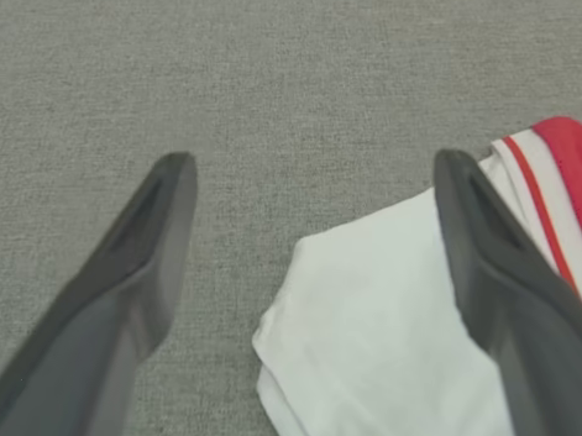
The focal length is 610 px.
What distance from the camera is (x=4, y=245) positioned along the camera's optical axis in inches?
8.86

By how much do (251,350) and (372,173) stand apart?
3.18 inches

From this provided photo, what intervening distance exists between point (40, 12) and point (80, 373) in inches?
11.47

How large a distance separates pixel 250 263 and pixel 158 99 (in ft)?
0.305

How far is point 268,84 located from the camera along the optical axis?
26.3 centimetres

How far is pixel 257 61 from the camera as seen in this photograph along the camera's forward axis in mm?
272

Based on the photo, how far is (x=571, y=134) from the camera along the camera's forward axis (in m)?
0.230

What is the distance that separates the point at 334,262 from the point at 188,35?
0.485 ft

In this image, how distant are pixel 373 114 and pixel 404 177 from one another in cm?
3.5

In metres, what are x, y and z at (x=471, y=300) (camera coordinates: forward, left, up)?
(0.089, -0.026, -0.012)

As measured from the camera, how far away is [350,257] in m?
0.204

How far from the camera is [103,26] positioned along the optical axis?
0.296 metres

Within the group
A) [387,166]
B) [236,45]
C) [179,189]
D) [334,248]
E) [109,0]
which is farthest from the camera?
[109,0]

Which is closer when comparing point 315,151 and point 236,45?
point 315,151

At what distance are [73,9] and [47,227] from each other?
14.3 centimetres

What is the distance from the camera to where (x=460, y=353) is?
0.631ft

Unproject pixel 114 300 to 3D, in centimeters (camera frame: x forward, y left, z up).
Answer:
(7.7, 2.2, -1.0)

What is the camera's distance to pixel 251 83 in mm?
265

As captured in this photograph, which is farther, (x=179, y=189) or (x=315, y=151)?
(x=315, y=151)

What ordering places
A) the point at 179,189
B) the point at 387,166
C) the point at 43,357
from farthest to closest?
1. the point at 387,166
2. the point at 179,189
3. the point at 43,357

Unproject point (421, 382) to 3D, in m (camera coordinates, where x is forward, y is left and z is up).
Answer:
(0.189, -0.039, -0.049)

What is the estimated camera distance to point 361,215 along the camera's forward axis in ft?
0.733

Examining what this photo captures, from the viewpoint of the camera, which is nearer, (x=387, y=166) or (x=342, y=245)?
(x=342, y=245)
